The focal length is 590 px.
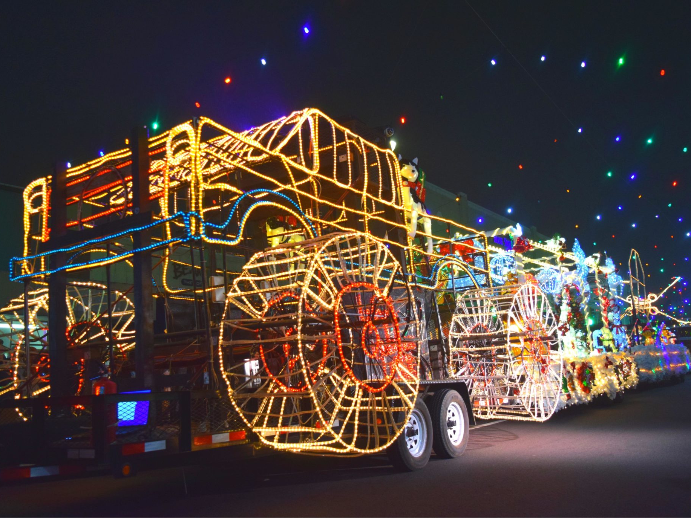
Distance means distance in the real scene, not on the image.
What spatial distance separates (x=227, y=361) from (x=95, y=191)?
2.66m

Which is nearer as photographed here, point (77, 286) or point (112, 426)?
point (112, 426)

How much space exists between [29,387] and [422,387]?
15.6 ft

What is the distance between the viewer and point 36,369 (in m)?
8.16

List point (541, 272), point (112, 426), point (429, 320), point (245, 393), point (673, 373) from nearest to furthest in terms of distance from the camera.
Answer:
point (112, 426)
point (245, 393)
point (429, 320)
point (541, 272)
point (673, 373)

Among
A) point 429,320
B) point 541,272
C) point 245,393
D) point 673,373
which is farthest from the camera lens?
point 673,373

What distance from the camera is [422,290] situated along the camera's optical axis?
9679mm

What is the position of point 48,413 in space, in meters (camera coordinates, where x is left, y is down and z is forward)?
(2.89, 1.51, 5.73)

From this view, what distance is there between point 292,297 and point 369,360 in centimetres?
131

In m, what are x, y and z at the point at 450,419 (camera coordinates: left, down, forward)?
(-1.50, 2.31, 8.51)

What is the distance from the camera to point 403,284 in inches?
320

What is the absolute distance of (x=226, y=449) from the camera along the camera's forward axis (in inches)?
220

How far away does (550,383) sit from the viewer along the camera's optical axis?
11.7 meters

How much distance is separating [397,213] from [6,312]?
6029mm

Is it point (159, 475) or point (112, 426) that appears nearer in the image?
point (112, 426)

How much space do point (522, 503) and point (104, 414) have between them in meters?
3.68

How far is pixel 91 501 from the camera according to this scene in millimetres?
6415

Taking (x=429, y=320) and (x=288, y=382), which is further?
(x=429, y=320)

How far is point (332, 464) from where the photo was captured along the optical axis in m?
8.18

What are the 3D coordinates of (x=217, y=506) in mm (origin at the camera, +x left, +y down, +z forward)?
(1263, 2439, 5815)

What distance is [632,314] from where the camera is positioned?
2247 cm

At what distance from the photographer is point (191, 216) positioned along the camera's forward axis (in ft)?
17.4

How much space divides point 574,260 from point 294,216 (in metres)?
11.9
